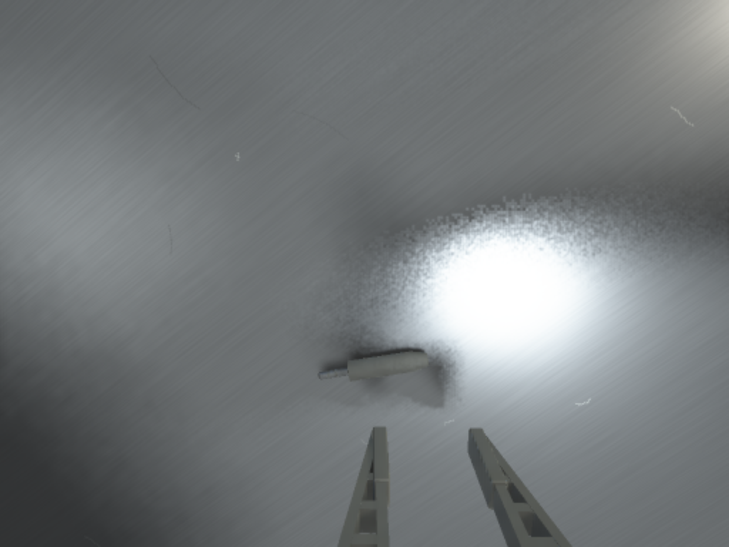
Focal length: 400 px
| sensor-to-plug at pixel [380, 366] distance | 0.179 m |
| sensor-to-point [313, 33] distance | 0.166 m |
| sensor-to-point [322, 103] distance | 0.171 m |
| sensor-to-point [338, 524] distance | 0.202 m |
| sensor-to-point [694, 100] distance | 0.169 m |
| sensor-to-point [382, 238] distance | 0.179 m |
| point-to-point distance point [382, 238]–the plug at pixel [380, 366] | 0.057 m |
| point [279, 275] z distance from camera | 0.182 m |
